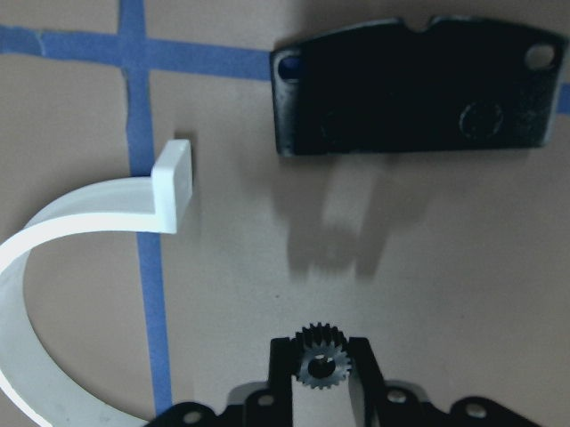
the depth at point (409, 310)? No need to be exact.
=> 19 cm
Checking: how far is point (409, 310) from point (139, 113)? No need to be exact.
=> 14 cm
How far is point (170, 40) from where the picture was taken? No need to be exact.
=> 14 cm
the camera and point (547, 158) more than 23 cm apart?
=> Nope
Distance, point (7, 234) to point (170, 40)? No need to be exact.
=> 11 cm
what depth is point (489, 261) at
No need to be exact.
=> 17 cm
